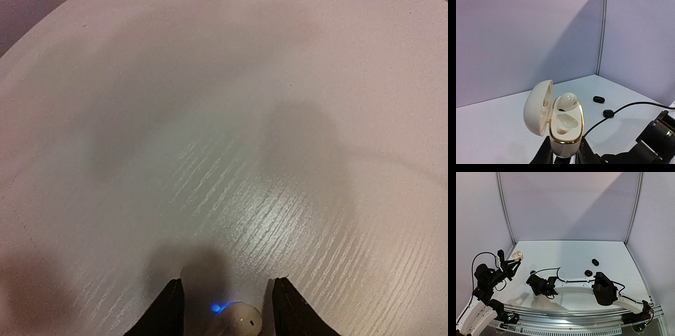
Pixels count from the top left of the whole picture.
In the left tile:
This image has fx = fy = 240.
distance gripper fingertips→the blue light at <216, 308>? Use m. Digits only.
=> 0.011
